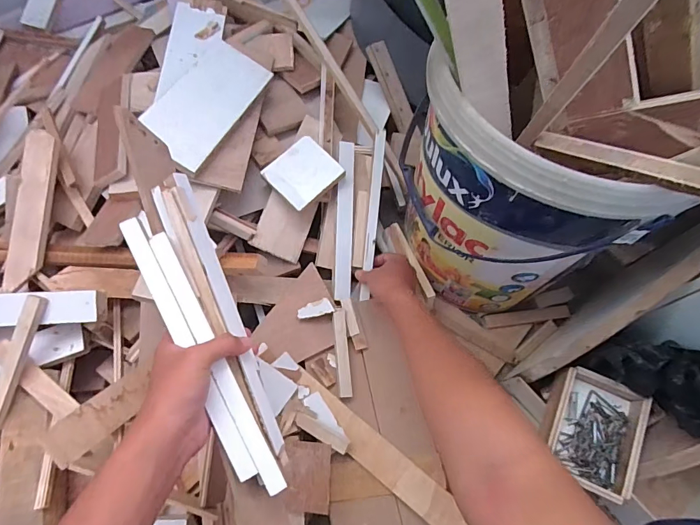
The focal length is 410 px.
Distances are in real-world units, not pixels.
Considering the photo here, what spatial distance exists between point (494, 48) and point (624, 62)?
9.9 centimetres

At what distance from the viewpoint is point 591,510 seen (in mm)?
264

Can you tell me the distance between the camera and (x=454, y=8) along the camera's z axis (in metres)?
0.318

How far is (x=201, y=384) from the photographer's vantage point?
339 millimetres

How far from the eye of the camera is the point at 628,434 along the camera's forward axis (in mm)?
506

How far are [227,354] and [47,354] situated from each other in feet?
1.113

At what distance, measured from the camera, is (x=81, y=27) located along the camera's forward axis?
798 mm

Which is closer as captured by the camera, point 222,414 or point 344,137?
point 222,414

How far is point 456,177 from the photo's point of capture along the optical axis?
1.469 feet

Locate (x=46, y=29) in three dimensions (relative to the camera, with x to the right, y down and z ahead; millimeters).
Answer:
(-584, -449, 768)

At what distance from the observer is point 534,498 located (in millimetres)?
281

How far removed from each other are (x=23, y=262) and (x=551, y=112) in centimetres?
67.4

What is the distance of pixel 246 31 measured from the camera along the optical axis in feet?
2.338

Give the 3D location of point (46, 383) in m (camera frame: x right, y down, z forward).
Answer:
(-0.385, 0.154, 0.513)

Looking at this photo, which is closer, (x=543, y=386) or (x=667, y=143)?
(x=667, y=143)

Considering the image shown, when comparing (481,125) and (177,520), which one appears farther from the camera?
(177,520)

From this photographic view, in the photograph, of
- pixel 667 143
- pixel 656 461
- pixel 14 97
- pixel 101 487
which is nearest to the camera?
pixel 101 487

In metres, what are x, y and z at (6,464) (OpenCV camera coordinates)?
(-0.404, 0.237, 0.475)

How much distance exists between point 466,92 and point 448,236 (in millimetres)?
204

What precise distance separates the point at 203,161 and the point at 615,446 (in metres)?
0.642

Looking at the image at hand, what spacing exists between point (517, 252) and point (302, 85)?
0.454 metres

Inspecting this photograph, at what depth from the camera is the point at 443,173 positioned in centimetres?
47.1

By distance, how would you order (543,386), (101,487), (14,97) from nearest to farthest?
(101,487) < (543,386) < (14,97)
